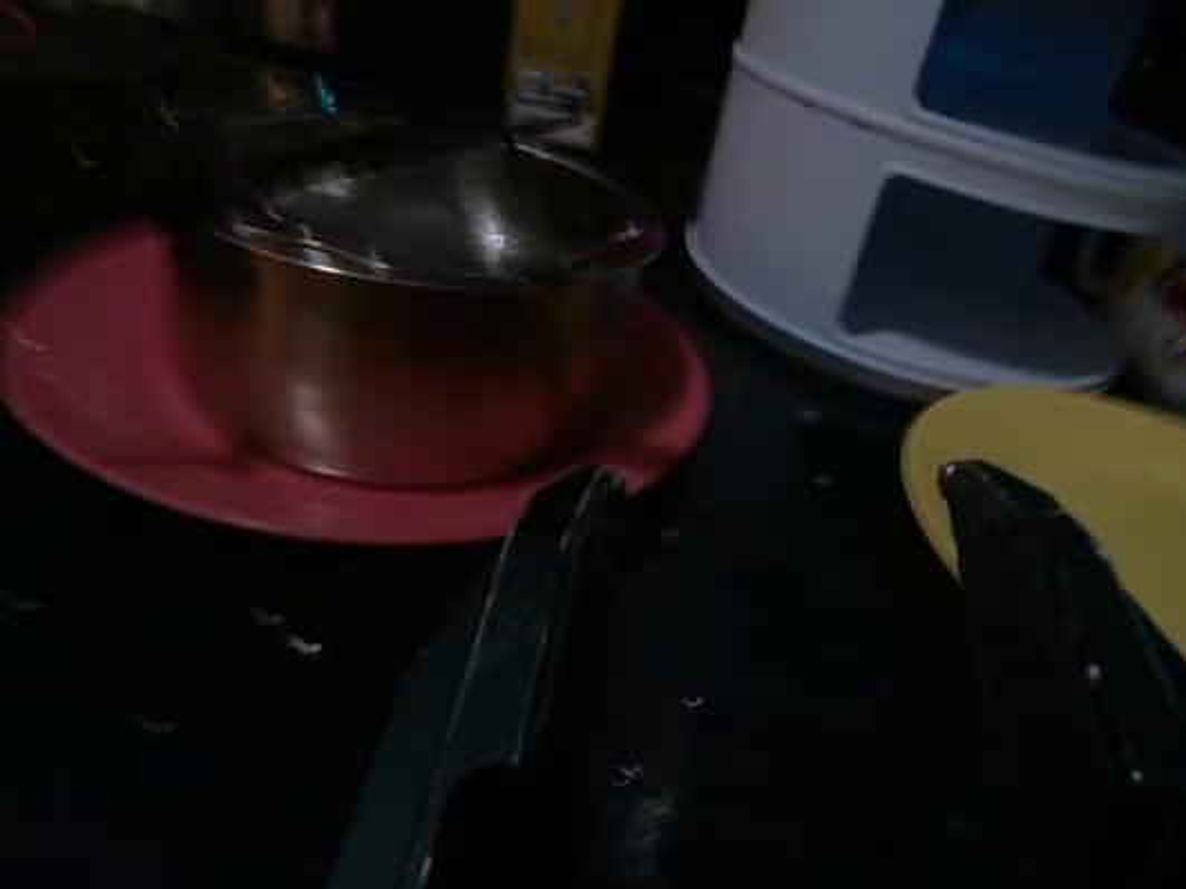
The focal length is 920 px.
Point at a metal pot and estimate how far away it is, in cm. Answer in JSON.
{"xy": [405, 324], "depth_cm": 22.9}
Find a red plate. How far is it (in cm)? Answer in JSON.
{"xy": [92, 383], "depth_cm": 25.1}
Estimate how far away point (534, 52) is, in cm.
56.2
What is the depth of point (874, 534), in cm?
30.0
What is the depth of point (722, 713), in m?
0.220
